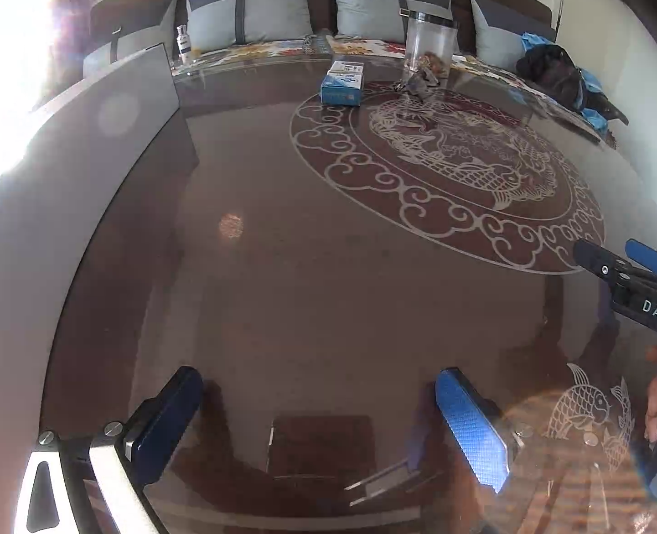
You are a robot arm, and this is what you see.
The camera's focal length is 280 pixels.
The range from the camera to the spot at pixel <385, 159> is 0.21 m.
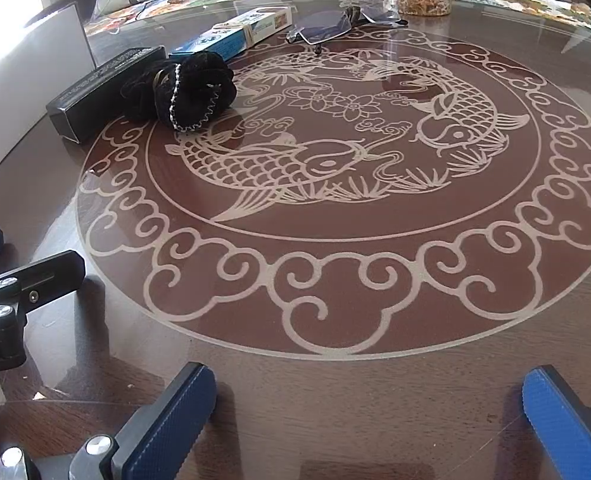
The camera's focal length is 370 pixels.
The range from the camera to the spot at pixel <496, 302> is 0.12 m.
